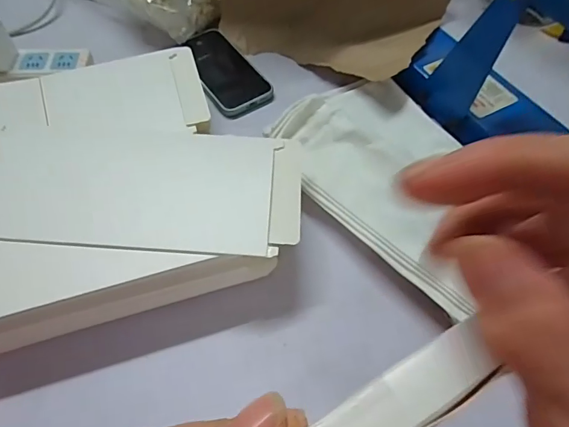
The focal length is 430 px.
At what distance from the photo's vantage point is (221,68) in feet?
1.950

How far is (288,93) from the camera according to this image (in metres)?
0.590

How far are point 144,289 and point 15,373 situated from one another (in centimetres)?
15.0

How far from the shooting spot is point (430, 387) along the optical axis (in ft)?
0.420

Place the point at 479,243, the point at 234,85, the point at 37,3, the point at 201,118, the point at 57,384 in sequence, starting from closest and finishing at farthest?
the point at 479,243, the point at 57,384, the point at 201,118, the point at 234,85, the point at 37,3

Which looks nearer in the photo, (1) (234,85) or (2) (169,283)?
(2) (169,283)

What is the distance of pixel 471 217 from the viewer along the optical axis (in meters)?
0.136

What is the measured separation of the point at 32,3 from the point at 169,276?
0.538 metres

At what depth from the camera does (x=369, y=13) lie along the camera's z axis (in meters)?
0.624

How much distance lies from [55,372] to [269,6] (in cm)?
58.0

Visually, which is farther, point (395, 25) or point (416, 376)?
point (395, 25)

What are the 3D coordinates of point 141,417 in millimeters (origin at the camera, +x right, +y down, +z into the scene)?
(-139, 197, 408)

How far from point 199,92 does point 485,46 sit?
30.3cm

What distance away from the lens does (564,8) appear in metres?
0.383

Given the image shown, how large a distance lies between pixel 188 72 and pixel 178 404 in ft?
1.194

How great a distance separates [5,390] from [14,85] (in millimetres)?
328

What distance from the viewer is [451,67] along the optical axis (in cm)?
50.7

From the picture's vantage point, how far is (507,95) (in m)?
0.543

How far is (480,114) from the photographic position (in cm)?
52.3

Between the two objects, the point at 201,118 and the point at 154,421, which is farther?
the point at 201,118

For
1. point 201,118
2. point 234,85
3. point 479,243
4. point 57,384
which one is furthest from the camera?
point 234,85

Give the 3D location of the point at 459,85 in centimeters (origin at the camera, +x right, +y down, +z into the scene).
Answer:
(19.4, -14.3, 50.7)

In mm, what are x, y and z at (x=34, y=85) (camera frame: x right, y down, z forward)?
(-286, -146, 475)
